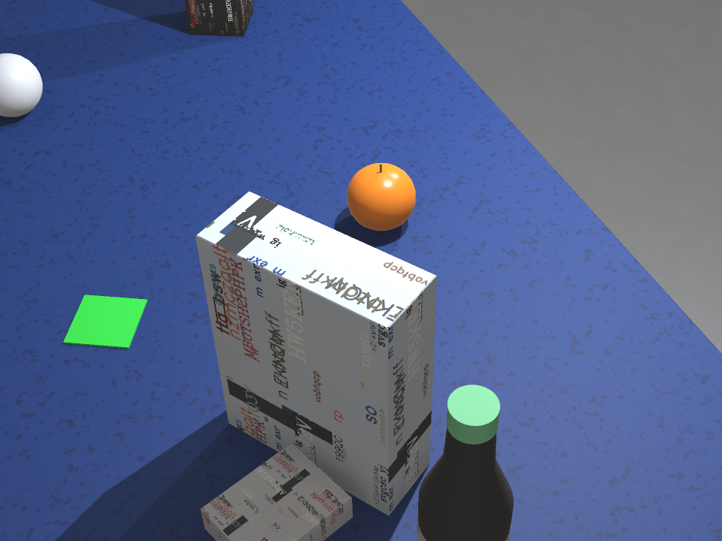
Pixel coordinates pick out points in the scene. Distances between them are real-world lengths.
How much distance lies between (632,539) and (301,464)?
25.9cm

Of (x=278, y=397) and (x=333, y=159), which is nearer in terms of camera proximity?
(x=278, y=397)

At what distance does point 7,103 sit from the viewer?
1166mm

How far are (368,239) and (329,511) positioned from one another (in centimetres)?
34.0

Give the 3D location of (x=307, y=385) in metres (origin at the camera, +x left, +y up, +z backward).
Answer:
(0.040, -0.085, -0.760)

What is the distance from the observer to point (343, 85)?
4.072 ft

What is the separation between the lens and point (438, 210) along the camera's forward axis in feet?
3.508

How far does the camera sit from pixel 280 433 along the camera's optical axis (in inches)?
32.69

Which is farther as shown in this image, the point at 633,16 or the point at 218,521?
the point at 633,16

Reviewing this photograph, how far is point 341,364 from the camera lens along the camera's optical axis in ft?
2.343

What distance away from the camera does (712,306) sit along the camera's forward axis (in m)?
2.011

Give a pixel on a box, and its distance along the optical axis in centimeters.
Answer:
(280, 503), 78.3 centimeters

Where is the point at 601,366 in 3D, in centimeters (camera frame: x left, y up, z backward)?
(-21.2, -8.5, -91.1)

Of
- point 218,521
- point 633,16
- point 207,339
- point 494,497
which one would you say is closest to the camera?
point 494,497

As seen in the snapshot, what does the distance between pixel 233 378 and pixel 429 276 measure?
21.2 cm

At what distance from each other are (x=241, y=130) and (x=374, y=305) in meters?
0.557

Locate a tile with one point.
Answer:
(105, 321)

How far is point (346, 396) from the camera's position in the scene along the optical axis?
0.736m

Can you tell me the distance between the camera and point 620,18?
110.26 inches
